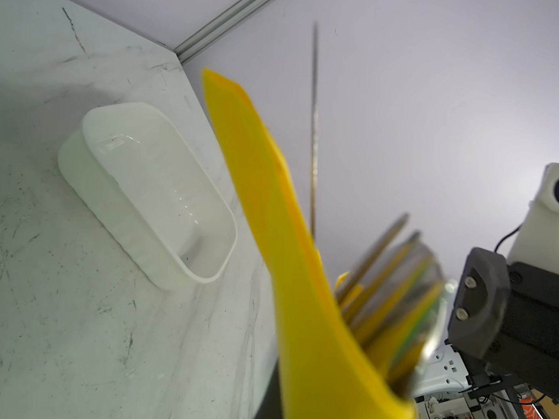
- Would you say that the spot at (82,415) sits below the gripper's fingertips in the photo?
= yes
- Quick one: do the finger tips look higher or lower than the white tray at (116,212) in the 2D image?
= lower
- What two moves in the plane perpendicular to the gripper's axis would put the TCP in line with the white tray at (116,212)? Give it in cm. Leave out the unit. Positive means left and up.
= +22.8, -7.8
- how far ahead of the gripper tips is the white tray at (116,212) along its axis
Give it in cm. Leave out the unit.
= 20.3
